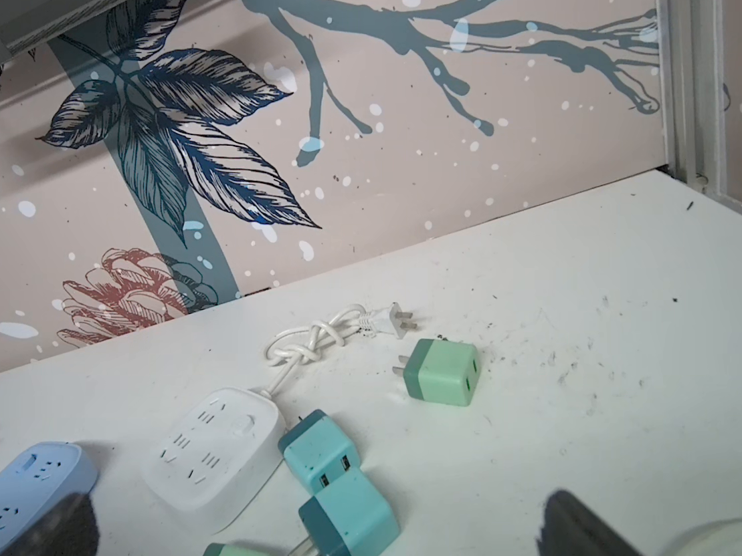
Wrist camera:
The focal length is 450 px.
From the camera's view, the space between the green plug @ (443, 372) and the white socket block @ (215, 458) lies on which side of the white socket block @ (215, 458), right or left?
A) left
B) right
B
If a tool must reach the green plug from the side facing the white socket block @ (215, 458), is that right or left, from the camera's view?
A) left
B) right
A
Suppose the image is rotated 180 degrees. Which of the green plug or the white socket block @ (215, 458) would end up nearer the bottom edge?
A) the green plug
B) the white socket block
A
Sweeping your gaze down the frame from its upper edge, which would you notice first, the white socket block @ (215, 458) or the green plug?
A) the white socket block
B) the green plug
B
